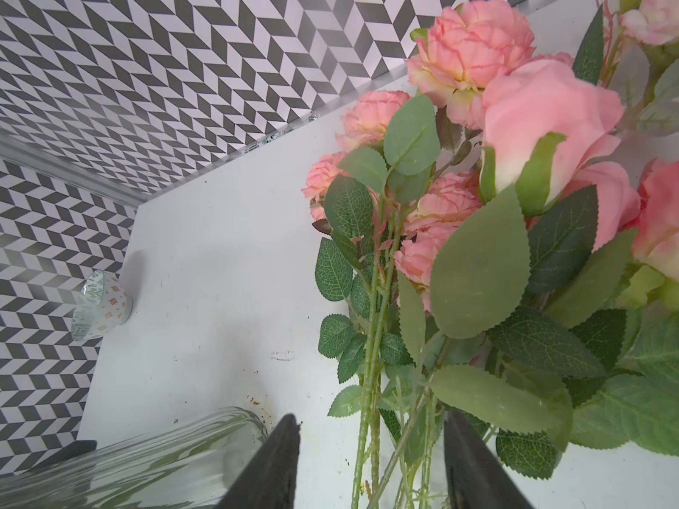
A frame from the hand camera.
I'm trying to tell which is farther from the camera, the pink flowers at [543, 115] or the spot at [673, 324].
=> The more distant is the spot at [673, 324].
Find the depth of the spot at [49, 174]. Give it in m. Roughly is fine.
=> Somewhere near 0.51 metres.
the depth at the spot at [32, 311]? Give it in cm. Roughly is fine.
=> Close to 50 centimetres.
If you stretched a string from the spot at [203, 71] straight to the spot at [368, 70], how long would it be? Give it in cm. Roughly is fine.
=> Roughly 21 centimetres.
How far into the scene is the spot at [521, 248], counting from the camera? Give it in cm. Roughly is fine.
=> I'd say 12 centimetres.
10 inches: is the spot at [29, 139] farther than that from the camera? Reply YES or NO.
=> YES
